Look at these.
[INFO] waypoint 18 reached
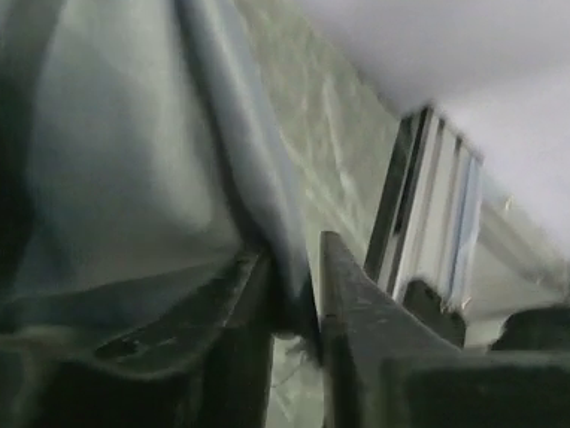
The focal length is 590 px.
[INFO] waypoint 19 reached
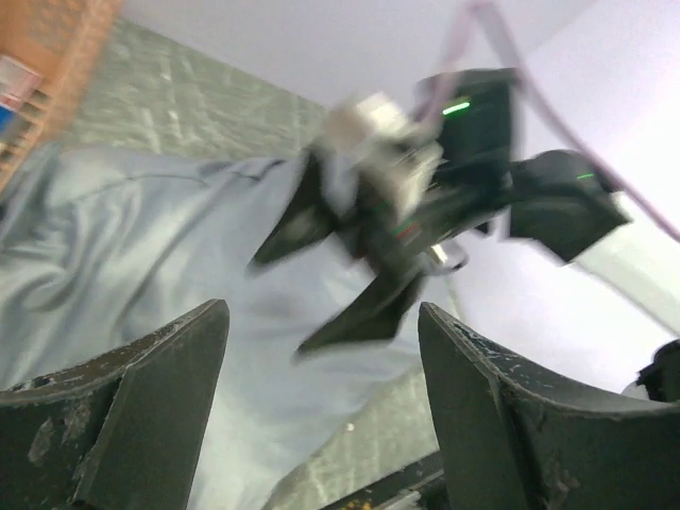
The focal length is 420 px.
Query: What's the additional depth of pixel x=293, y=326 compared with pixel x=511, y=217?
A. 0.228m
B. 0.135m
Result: B.
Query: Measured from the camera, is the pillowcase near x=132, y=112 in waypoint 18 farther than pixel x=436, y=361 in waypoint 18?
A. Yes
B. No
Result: A.
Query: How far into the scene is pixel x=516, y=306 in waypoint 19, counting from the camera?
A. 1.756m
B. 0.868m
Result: B.
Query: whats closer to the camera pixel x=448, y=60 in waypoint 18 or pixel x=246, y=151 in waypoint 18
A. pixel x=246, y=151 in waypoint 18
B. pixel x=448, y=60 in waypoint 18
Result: A.
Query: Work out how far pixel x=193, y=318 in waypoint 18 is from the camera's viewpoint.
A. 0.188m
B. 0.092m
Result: B.
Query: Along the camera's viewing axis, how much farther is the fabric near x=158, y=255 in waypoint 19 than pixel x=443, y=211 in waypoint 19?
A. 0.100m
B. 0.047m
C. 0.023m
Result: B.
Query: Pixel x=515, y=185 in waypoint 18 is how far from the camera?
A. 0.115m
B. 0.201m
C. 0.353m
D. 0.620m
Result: D.
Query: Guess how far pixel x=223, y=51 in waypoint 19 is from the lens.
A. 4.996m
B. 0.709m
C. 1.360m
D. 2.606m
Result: B.
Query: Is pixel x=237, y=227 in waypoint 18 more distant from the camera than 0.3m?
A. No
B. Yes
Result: A.
